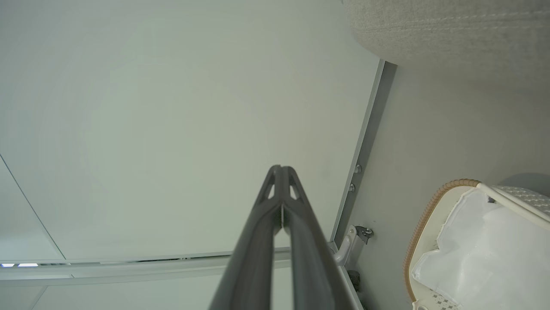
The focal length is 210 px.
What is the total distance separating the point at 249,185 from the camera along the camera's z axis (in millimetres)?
767

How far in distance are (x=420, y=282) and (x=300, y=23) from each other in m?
0.66

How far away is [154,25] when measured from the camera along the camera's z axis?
0.50 m

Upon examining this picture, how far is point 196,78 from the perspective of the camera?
22.54 inches

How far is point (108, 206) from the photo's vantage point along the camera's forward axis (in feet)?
2.31

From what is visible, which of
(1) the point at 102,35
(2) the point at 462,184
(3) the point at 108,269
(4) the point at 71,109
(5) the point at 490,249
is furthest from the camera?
(3) the point at 108,269

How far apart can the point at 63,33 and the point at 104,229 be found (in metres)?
0.63

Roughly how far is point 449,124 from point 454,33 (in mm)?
425

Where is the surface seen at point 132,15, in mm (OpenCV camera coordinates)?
(-333, -328, 479)

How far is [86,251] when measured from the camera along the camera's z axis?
2.567 ft

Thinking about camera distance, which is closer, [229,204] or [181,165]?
[181,165]

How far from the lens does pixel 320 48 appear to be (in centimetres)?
58.6

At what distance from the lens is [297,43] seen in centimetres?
57.4

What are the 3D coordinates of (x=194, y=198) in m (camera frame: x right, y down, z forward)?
(-0.285, 0.154, 0.749)

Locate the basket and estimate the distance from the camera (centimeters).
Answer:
[423,224], 39.6 centimeters

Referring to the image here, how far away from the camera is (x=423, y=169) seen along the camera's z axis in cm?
56.9

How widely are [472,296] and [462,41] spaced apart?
0.47 m

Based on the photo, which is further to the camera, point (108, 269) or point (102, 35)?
point (108, 269)
